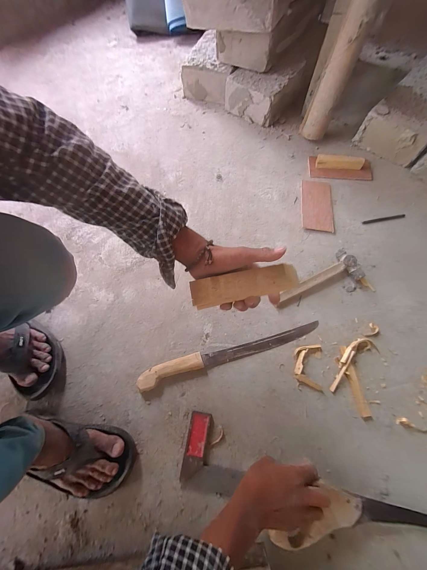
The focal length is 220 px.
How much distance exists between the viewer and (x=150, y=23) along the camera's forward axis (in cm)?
109.4

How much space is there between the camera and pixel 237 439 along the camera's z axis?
1.470 ft

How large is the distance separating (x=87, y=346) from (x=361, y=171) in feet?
3.229

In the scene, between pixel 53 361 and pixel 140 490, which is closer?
pixel 140 490

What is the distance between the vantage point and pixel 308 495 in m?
0.339

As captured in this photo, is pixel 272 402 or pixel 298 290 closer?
pixel 272 402

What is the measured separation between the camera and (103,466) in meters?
0.407

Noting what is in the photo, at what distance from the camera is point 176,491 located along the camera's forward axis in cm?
41.7

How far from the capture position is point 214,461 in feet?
1.418

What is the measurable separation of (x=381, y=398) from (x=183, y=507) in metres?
0.464

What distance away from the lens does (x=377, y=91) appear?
901 mm

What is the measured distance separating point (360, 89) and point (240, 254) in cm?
113.5

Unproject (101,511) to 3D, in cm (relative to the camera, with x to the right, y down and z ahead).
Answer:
(-21.3, 42.9, 41.0)

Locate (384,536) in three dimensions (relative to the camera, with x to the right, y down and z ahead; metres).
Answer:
(0.311, 0.458, 0.395)

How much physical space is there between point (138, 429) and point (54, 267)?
0.382m

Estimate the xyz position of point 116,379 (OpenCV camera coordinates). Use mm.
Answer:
(-224, 217, 499)

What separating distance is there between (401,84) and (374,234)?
2.016 ft

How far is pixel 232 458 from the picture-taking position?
43.4cm

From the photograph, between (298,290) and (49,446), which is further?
(298,290)

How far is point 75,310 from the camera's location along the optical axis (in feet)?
1.853

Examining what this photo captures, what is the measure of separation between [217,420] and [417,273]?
0.659m
